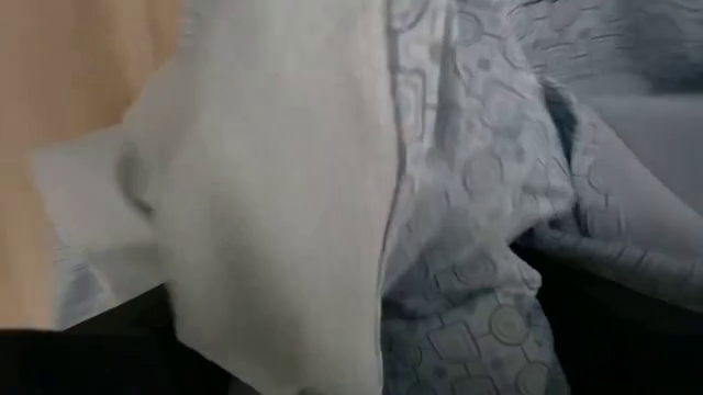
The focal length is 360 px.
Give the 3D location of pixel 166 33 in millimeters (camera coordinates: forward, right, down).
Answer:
(114, -58, -52)

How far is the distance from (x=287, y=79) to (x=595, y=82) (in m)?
0.10

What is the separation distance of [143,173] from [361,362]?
91 mm

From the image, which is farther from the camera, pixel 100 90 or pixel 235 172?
pixel 100 90

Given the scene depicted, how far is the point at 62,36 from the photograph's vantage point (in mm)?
111

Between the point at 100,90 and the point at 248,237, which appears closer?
the point at 248,237

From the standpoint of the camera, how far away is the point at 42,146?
115 mm

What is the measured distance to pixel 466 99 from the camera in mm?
74

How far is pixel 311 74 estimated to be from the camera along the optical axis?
6.5 centimetres

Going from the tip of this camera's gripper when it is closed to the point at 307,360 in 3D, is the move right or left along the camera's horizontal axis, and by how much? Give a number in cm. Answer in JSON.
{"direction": "left", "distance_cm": 1.8}

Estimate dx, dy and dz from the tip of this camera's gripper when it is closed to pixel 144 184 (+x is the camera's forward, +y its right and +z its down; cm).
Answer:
(0.3, -7.5, -2.2)

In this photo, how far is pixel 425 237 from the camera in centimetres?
7.1

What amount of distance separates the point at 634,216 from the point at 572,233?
12 mm

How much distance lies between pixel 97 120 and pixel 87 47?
0.89 inches

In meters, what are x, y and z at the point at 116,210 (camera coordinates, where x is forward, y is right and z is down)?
(0.110, -0.072, 0.004)

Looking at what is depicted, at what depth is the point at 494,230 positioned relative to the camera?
2.88 inches

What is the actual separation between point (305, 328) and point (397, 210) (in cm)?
2.7

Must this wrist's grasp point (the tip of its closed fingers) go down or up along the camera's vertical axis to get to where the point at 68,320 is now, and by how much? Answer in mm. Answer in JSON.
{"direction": "down", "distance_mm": 23}

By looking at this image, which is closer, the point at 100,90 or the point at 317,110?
the point at 317,110

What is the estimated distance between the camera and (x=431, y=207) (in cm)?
7.1

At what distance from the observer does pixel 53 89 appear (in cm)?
11.4

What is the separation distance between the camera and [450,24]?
0.07 m

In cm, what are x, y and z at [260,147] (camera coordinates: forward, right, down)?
(6.5, -1.6, -0.9)

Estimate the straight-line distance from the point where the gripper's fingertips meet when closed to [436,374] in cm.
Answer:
4.2

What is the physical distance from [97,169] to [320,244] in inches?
3.51
